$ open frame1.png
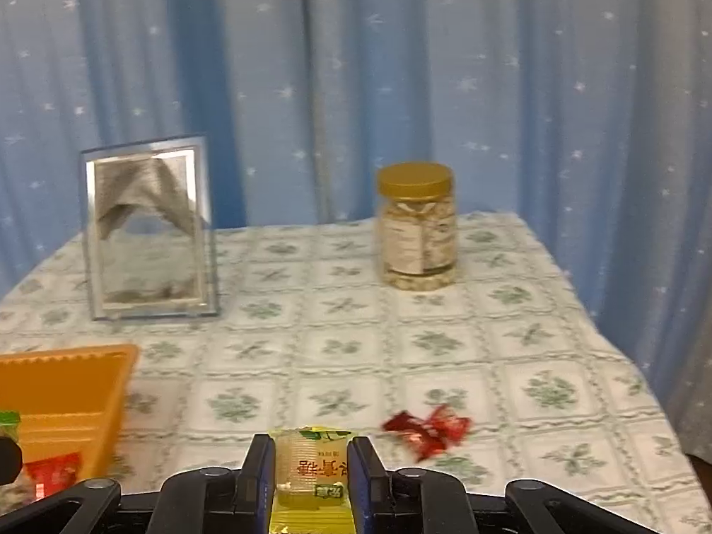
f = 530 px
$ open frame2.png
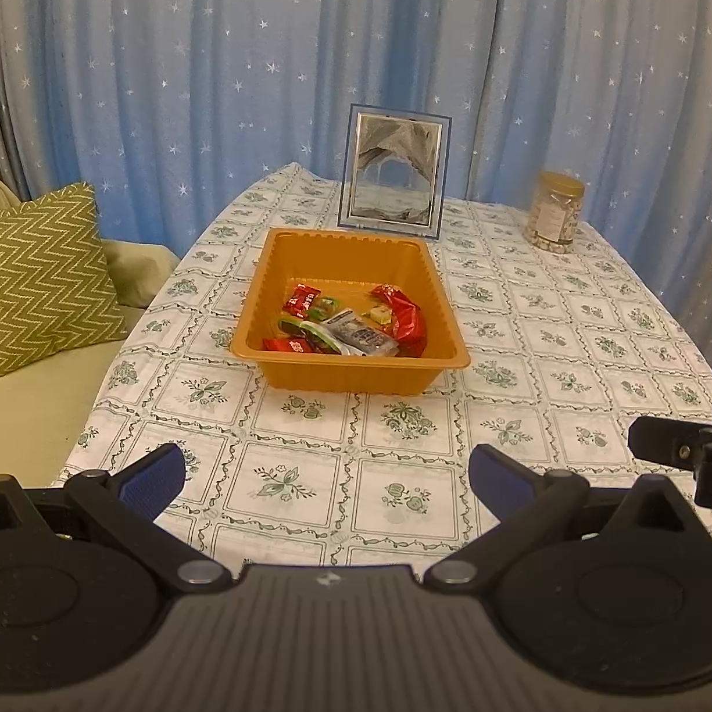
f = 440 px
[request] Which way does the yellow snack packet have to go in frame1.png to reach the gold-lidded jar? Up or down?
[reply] up
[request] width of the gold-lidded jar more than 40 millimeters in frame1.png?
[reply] yes
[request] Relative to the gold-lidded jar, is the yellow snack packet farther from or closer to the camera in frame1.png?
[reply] closer
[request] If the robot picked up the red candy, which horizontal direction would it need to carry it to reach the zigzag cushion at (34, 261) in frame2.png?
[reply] left
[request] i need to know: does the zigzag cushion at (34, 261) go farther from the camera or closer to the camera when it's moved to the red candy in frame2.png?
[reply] closer
